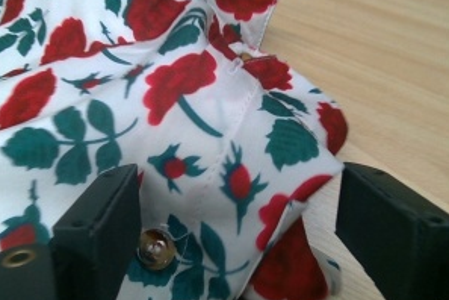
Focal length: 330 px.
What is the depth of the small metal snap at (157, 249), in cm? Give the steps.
Physical span ~ 1.3 cm
Endpoints: (157, 229), (157, 270)
Span in pixels = 270 - 229 = 41 px
Distance from the camera = focal length * physical span / span in pixels = 330 * 1.3 / 41 = 10.5 cm
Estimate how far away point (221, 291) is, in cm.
10.1
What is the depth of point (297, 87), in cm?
16.6
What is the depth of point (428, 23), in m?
0.207
